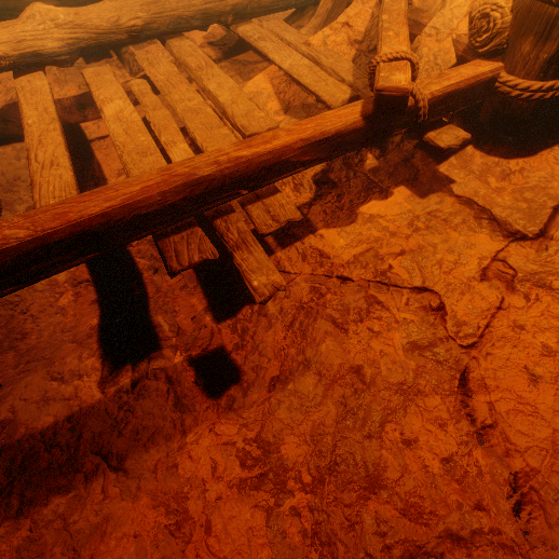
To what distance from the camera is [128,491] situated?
5.02 ft

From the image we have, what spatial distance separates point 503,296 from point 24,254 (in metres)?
2.32

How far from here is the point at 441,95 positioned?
198 centimetres

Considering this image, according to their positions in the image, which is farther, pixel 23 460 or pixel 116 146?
pixel 116 146

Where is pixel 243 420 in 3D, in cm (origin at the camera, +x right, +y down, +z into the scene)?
(-17, 68, 172)

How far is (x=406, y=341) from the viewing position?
177 cm

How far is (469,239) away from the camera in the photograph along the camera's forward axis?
2.05 metres

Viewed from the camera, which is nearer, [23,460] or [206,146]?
[23,460]

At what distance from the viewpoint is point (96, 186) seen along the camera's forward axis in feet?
11.1

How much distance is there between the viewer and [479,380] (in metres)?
1.59

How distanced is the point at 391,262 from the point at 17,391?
7.49 feet

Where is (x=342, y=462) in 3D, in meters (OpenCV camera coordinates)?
(0.27, 0.77, 1.47)

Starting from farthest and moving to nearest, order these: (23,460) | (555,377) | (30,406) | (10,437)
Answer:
(30,406), (10,437), (23,460), (555,377)

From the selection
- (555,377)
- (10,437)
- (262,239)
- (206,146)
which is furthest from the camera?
(262,239)

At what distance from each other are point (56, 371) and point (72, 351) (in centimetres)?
15

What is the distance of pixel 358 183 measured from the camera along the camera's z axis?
2599 mm

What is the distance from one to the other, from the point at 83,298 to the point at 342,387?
2.03 meters

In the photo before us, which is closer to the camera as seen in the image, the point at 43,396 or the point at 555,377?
the point at 555,377

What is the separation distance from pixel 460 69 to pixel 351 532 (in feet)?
8.35

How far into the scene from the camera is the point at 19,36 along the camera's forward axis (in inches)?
117

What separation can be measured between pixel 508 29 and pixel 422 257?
4.78ft

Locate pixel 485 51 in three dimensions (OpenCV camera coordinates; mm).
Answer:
(1312, -1455, 2080)

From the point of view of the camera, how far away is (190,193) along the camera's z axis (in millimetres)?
1705
